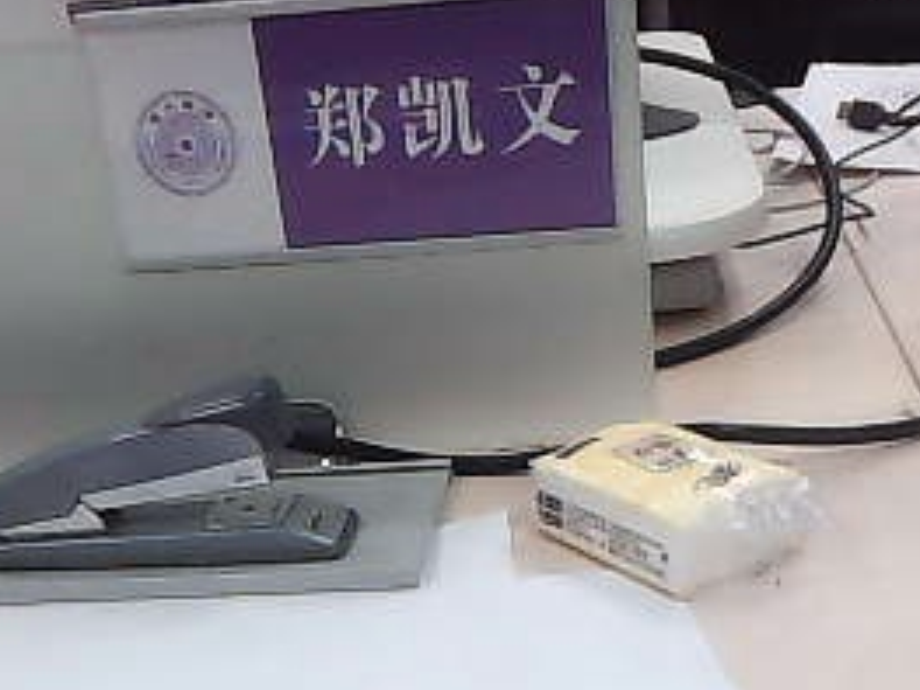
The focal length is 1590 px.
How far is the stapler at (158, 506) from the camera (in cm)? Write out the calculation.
Physical span ≈ 5.2 cm
Opposite edges: (154, 412), (161, 566)
Span in pixels = √((161 - 154)² + (566 - 412)²) = 154 px
Distance = focal length × physical span / span in pixels = 1590 × 5.2 / 154 = 53.7 cm
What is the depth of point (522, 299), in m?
0.580
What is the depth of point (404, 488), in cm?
57.7
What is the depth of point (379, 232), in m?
0.571
